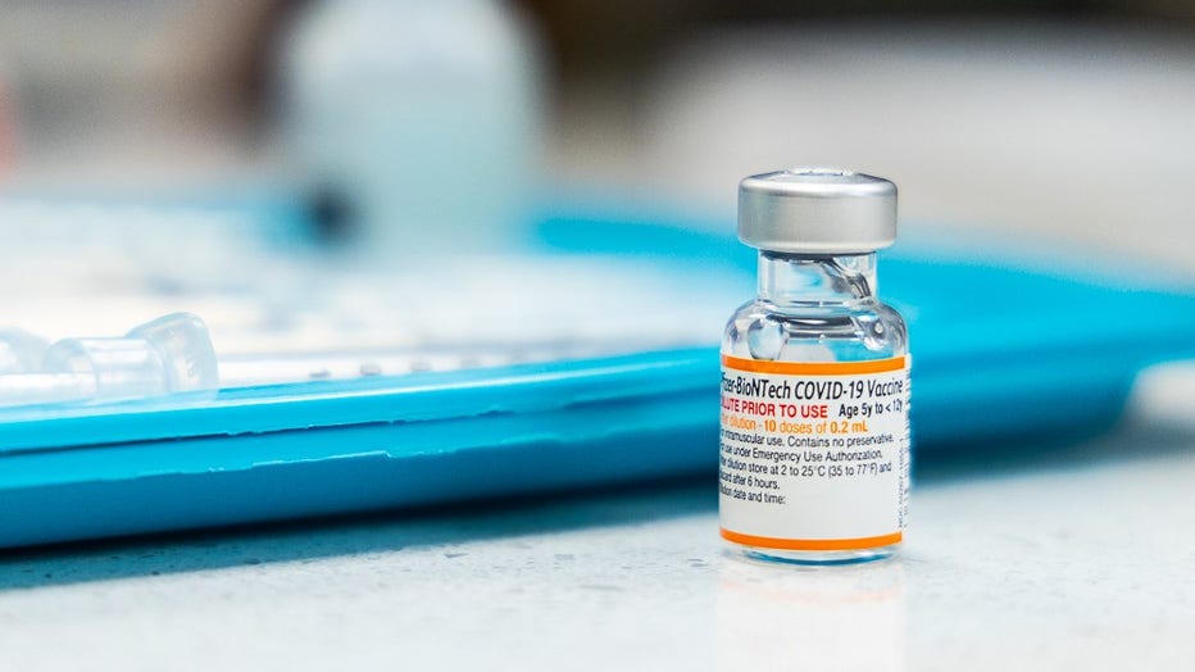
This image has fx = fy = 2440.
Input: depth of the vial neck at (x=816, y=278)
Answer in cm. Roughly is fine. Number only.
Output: 22
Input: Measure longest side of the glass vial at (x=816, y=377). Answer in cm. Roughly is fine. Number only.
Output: 3
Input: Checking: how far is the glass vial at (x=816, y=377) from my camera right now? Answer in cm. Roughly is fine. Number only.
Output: 21
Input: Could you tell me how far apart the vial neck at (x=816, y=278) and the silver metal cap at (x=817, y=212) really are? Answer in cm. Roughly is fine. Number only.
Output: 1
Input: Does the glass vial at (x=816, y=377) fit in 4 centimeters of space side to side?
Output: Yes
